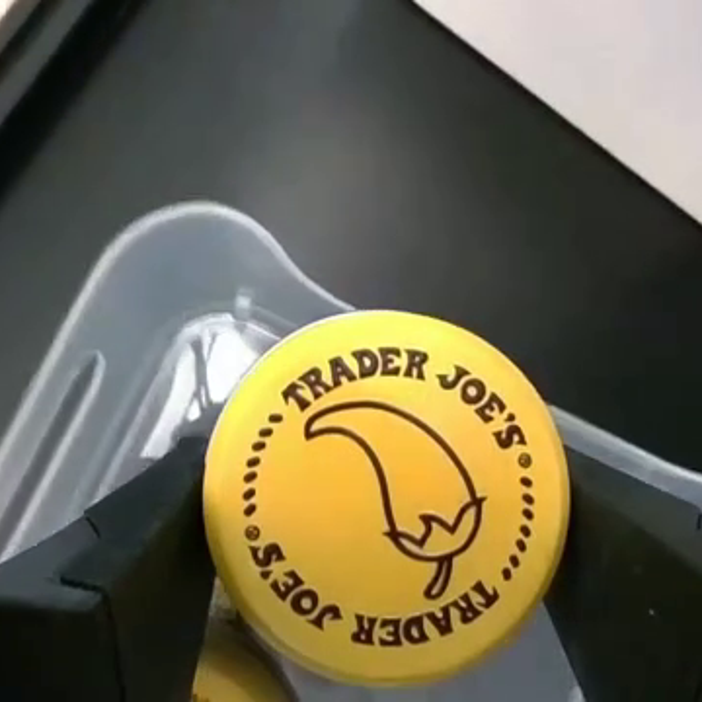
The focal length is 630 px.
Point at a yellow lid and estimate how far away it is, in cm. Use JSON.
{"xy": [387, 480], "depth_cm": 8.1}
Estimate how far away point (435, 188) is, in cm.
23.1
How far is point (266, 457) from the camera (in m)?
0.08
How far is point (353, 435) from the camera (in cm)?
8.2
